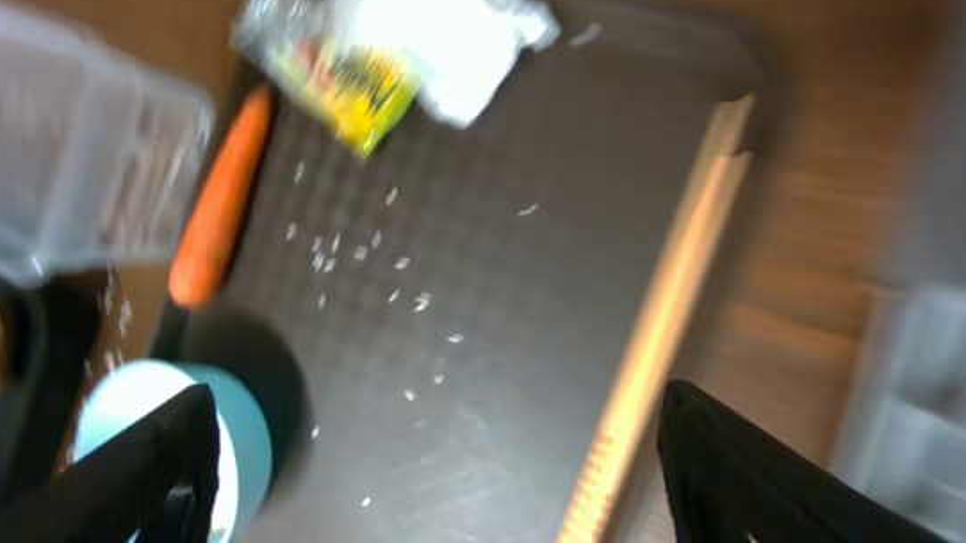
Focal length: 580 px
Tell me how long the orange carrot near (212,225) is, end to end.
Somewhere around 14.3 centimetres.

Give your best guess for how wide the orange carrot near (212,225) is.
Around 2.6 centimetres across.

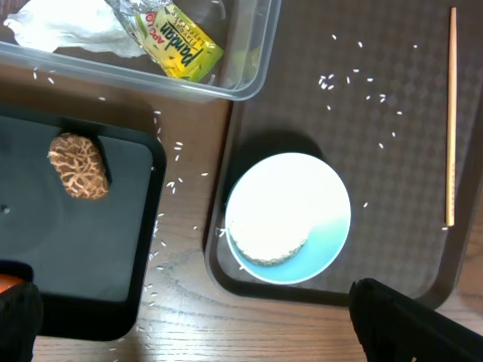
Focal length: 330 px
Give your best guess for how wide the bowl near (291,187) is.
Around 11.6 centimetres across.

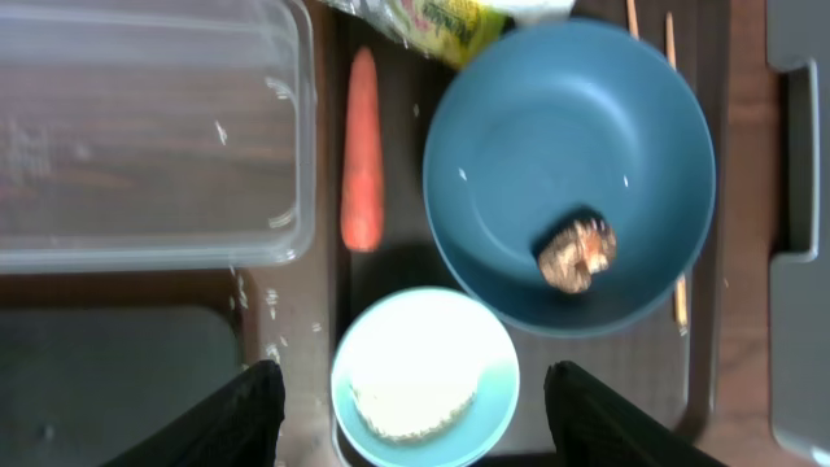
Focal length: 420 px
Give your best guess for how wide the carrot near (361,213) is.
Around 2.3 centimetres across.

